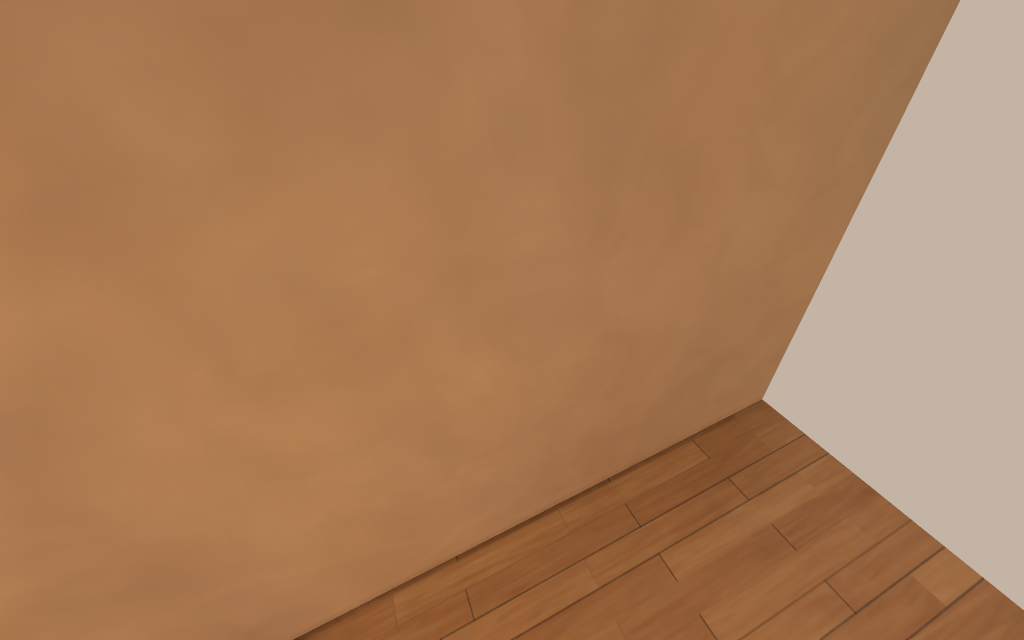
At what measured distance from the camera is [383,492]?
1365 mm

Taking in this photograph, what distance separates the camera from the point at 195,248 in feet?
2.34

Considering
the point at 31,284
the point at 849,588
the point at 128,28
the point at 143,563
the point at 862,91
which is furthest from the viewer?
the point at 849,588

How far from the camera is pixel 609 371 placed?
150.9cm

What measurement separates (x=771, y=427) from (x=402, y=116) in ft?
8.27

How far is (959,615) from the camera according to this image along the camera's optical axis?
1516mm

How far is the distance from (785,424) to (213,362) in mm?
2727

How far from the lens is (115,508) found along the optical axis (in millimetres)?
960

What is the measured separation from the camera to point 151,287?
2.363 ft

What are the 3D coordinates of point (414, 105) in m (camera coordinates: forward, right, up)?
(0.724, -0.188, 0.413)

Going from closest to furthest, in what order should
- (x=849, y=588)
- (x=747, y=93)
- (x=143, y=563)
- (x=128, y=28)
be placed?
1. (x=128, y=28)
2. (x=747, y=93)
3. (x=143, y=563)
4. (x=849, y=588)

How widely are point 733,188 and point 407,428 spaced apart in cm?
130.4

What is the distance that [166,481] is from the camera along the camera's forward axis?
0.98 metres

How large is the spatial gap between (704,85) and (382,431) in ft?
4.34

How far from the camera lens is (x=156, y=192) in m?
0.65

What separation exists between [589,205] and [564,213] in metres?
0.08

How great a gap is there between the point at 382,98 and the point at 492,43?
0.23 metres

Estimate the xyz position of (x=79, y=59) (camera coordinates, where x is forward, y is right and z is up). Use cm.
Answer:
(53.1, -61.1, 36.8)

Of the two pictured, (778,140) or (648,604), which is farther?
(648,604)

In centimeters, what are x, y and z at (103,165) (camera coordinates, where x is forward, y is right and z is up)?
(60.0, -65.2, 24.7)

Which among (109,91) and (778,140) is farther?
(778,140)

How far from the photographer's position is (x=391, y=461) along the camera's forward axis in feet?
4.22

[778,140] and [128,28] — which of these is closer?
[128,28]
